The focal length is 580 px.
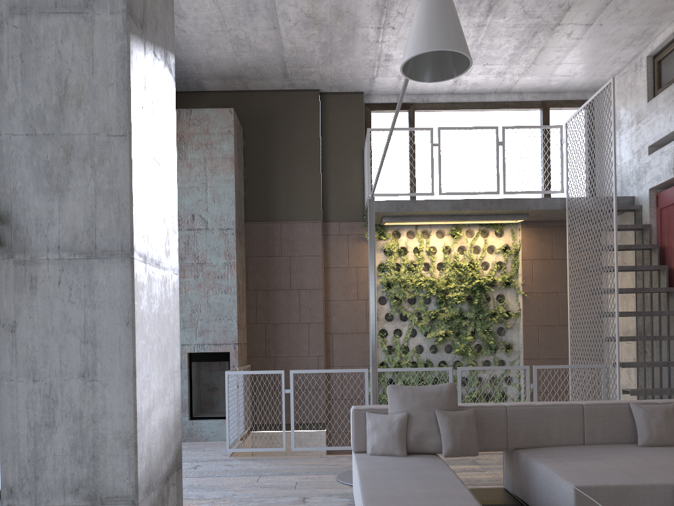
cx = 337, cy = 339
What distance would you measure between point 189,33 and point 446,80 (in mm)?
4606

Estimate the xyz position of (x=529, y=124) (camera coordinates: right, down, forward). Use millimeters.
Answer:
(2992, -3351, 8969)

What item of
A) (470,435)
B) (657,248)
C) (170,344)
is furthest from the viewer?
(657,248)

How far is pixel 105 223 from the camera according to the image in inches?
67.1

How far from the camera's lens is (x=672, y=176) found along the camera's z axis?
278 inches

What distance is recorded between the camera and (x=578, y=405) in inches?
183

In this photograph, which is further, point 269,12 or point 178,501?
point 269,12

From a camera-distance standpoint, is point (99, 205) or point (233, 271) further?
point (233, 271)

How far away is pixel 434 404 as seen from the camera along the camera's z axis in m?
4.46

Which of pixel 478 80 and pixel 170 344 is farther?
pixel 478 80

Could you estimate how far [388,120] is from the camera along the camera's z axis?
8.95m

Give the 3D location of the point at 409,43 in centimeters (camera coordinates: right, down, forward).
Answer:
(44, -180, 351)

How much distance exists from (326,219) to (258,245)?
43.6 inches

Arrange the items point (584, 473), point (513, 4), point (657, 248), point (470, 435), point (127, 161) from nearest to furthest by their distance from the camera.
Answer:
1. point (127, 161)
2. point (584, 473)
3. point (470, 435)
4. point (513, 4)
5. point (657, 248)

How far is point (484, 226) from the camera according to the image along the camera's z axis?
8.94 meters

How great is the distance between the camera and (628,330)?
8170 millimetres

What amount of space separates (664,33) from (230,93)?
5.87 m

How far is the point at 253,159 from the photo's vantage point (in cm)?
867

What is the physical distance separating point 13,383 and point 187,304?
20.6 feet

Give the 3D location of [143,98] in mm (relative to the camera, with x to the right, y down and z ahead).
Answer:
(-612, -764, 1828)

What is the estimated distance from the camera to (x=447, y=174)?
8960mm

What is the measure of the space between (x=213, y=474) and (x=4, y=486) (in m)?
4.28

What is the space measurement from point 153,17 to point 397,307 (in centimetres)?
717
